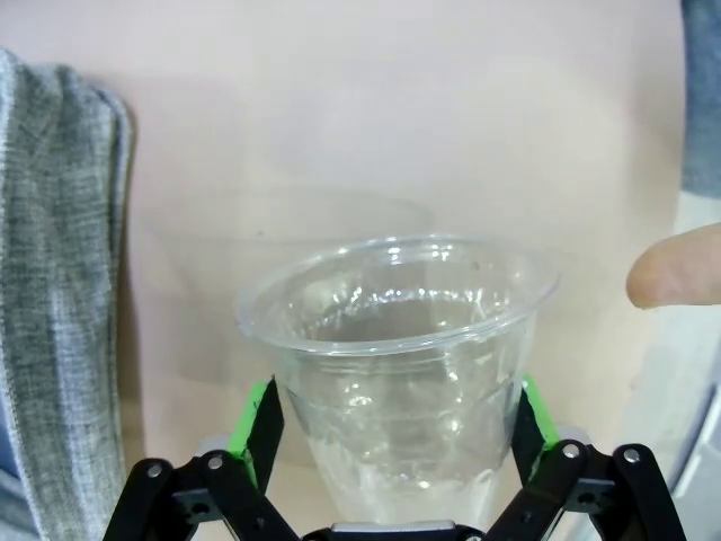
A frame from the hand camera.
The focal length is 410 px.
Query: So how much further back is the point at (177, 282) than the point at (426, 17), then? No need to be exact.
Result: The range offset of the point at (177, 282) beyond the point at (426, 17) is 2cm.
Query: So how much further back is the point at (575, 382) than the point at (89, 420), then? No need to be exact.
Result: The range offset of the point at (575, 382) beyond the point at (89, 420) is 2cm.
Query: How far off is the point at (243, 160) from whoever took this picture? No need to be exact.
Result: In this image, the depth of the point at (243, 160) is roughly 15cm.
Query: How far are the point at (89, 420) and the point at (67, 497) from each other? No need to be exact.
Result: Taking depth into account, the point at (89, 420) and the point at (67, 497) are 4cm apart.
Query: Give the depth of the point at (67, 497) relative to the camera. No need to be exact.
Result: The camera is separated from the point at (67, 497) by 12cm.
Query: Camera distance of the point at (446, 222)? No need to be exact.
Result: The image puts the point at (446, 222) at a depth of 15cm.
